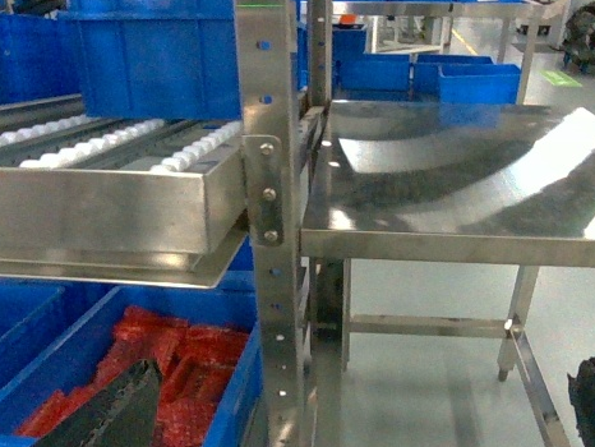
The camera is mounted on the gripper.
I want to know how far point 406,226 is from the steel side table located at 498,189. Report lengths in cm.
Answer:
18.3 centimeters.
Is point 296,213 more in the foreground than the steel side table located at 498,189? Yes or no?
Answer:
Yes.
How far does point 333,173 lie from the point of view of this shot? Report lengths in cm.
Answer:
76.2 centimeters.
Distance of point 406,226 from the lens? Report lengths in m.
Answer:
0.605 meters.
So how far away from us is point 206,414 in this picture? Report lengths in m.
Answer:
0.818 meters.
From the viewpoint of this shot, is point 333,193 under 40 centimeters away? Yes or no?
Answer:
No.
